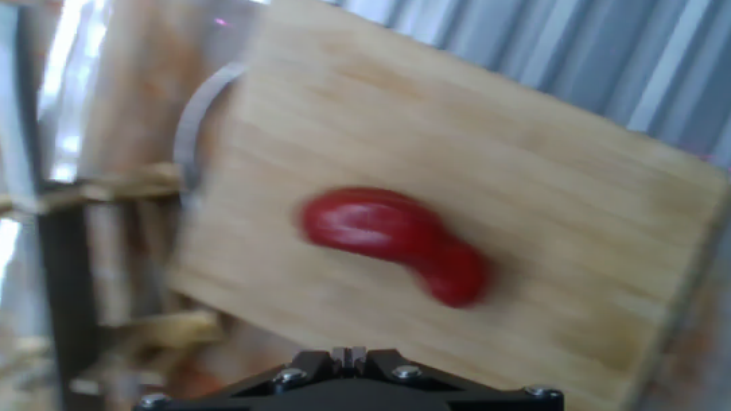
(1) How far does the spot at 39,245 lie from the point of view of this shot in mm? Use a full sentence.
Solution: The distance between the lens and the spot at 39,245 is 379 millimeters.
(2) please estimate depth for the spot at 212,359
(in mm) Use a full sentence.
Solution: The spot at 212,359 appears at a camera distance of 476 millimeters.
(3) What's the camera depth reading for the spot at 653,123 in mm? Use a full sentence.
Solution: The camera sees the spot at 653,123 at a depth of 426 millimeters.
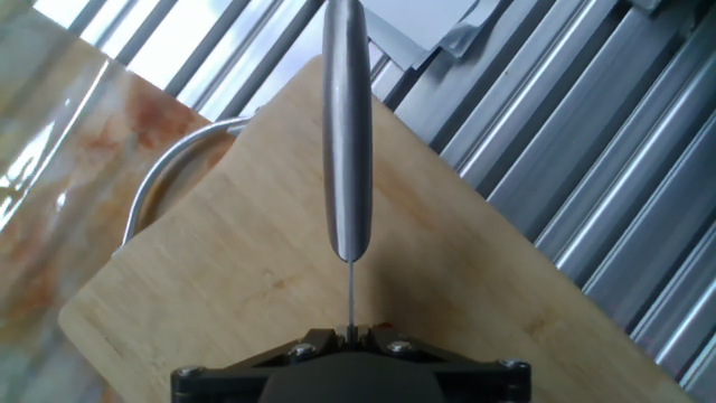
(4) How far does the spot at 210,123 lie from the point of view of this shot in mm? Use a full sentence.
Solution: The distance between the lens and the spot at 210,123 is 318 millimeters.
(5) please estimate depth for the spot at 198,239
(in mm) Use a full sentence.
Solution: The spot at 198,239 appears at a camera distance of 305 millimeters.
(6) What's the camera depth reading for the spot at 94,240 in mm? Use a full sentence.
Solution: The camera sees the spot at 94,240 at a depth of 324 millimeters.
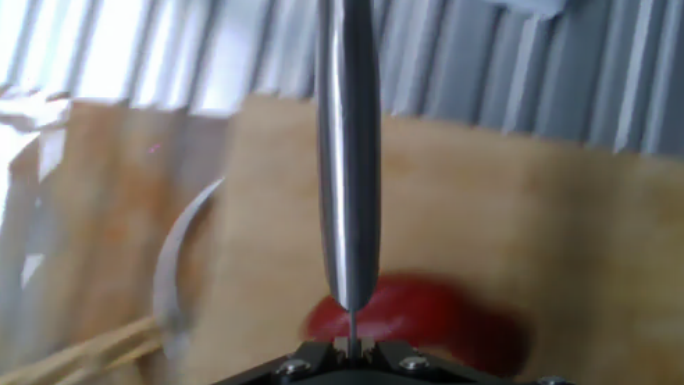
(7) How far does the spot at 540,78 lie from the point of view of this shot in mm? Use a full sentence.
Solution: The distance between the lens and the spot at 540,78 is 440 millimeters.
(8) please estimate depth for the spot at 149,239
(in mm) Use a full sentence.
Solution: The spot at 149,239 appears at a camera distance of 431 millimeters.
(9) What's the camera depth reading for the spot at 150,89 in mm? Use a full sentence.
Solution: The camera sees the spot at 150,89 at a depth of 438 millimeters.
